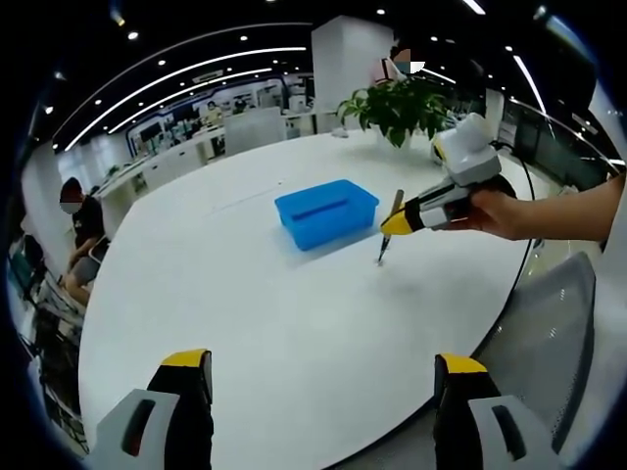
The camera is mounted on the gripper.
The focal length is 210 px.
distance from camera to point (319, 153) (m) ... 0.763
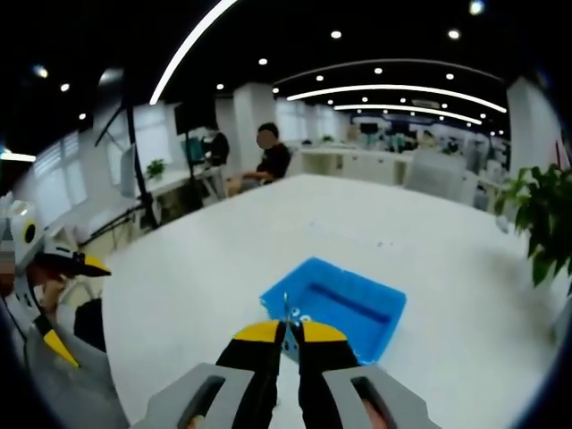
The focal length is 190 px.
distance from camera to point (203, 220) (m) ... 0.647
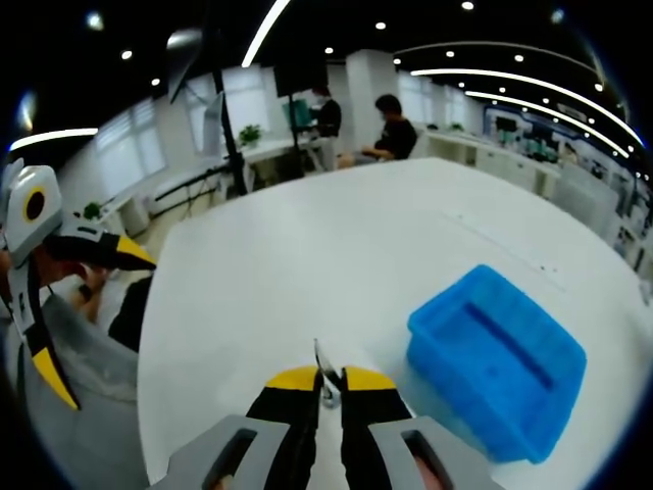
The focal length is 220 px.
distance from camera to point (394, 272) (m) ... 0.276
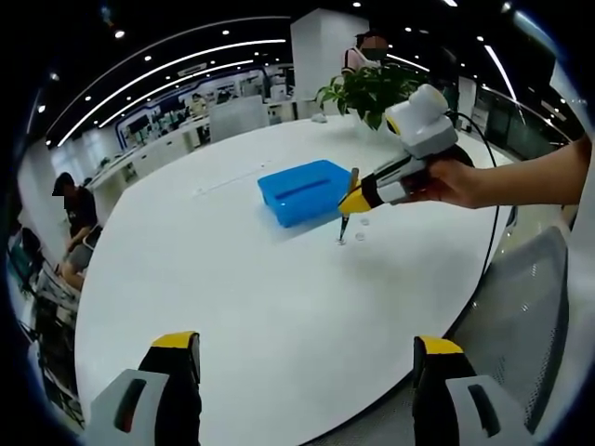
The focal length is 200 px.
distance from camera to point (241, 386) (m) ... 0.171
